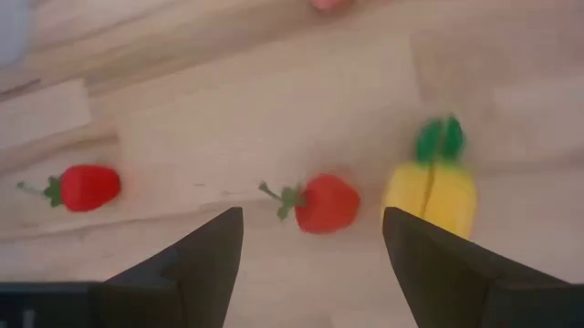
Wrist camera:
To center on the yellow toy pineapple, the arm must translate right.
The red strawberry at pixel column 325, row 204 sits 3 inches from the gripper's fingertips.
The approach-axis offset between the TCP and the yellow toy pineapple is 2 inches.
